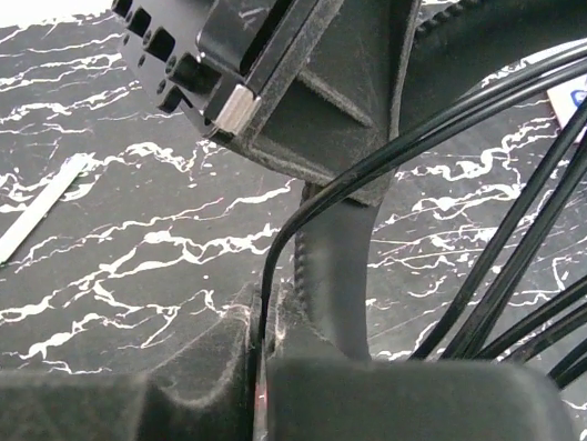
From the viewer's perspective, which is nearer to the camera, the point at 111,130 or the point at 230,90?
the point at 230,90

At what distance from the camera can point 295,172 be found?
13.0 centimetres

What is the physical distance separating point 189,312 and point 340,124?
27.4 cm

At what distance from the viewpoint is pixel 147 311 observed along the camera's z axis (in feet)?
1.22

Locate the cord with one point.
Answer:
(267, 269)

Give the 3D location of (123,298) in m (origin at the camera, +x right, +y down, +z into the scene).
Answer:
(-0.134, 0.061, 0.376)

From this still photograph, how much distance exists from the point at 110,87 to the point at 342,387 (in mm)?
547

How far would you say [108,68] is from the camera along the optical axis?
53.7cm

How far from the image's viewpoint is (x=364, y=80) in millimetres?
136

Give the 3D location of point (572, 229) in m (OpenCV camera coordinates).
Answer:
(0.270, 0.009, 0.465)

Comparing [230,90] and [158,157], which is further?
[158,157]

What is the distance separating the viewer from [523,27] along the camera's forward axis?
0.13 meters

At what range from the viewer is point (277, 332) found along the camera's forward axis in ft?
0.32

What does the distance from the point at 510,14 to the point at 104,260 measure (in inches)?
13.76

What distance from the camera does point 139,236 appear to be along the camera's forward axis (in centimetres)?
41.1

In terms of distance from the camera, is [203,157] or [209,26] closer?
[209,26]

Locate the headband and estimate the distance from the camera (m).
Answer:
(336, 276), 0.168 m

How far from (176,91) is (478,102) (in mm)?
63

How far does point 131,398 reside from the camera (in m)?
0.03
